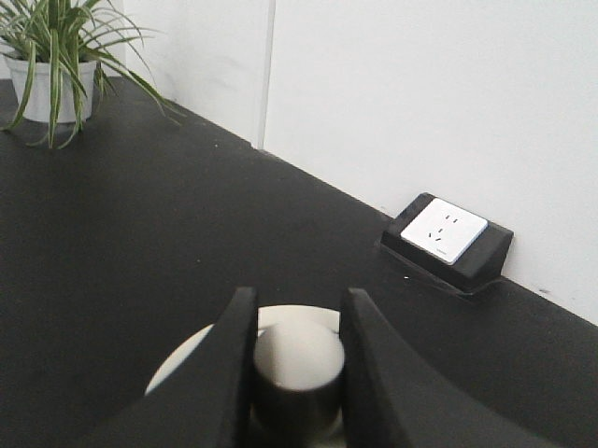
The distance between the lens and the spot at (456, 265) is 61.8 centimetres.
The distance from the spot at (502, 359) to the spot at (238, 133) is 75.7 centimetres.
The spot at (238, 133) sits 107.7 centimetres from the camera.
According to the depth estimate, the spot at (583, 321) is 58.8 centimetres from the camera.
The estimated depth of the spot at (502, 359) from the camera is 50.6 centimetres.
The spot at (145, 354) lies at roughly 44.9 centimetres from the camera.
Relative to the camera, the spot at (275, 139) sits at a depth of 98.3 centimetres.
